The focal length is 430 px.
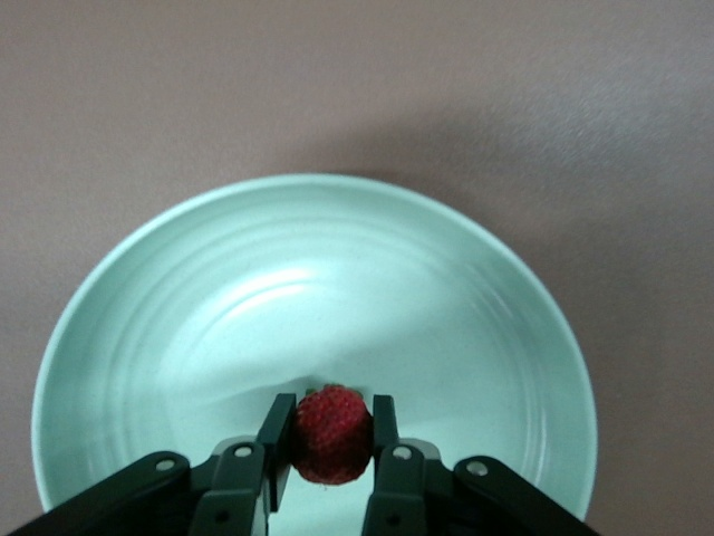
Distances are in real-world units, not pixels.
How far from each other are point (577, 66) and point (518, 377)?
0.117m

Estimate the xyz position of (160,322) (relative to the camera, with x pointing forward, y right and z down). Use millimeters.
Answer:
(162, -75, 18)

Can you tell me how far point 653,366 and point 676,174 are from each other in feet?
0.252

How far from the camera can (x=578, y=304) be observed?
171mm

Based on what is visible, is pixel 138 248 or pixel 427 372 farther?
pixel 427 372

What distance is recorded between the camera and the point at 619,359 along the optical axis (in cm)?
17.5

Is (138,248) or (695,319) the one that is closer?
(138,248)

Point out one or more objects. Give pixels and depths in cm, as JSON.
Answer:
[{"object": "smooth round mint plate", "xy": [146, 335], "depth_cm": 16.1}, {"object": "bumpy red strawberry", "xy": [331, 433], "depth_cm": 13.9}]

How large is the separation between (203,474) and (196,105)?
125 mm

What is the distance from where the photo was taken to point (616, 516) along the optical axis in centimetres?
18.6

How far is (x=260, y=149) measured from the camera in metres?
0.161

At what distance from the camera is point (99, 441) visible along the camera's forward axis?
161mm

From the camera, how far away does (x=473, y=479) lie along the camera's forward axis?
0.106 meters

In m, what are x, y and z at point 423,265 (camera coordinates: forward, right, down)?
(0.156, 0.023, -0.003)

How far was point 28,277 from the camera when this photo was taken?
0.168 m

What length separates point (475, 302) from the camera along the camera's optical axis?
0.523 ft

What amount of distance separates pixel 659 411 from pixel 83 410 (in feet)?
0.748
